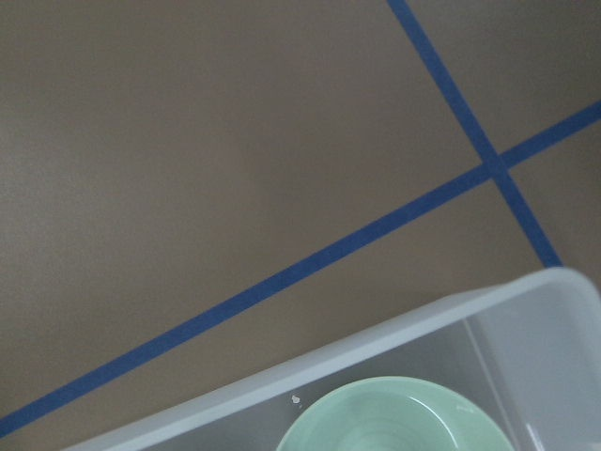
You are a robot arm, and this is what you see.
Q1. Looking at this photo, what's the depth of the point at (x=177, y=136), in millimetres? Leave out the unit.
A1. 264

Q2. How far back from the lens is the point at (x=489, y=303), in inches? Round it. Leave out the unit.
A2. 6

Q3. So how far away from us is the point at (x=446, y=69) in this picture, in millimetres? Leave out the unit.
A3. 263

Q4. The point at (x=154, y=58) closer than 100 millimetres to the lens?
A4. No.

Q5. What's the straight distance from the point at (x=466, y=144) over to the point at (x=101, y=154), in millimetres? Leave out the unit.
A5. 218

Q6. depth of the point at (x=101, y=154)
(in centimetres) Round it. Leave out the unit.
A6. 26

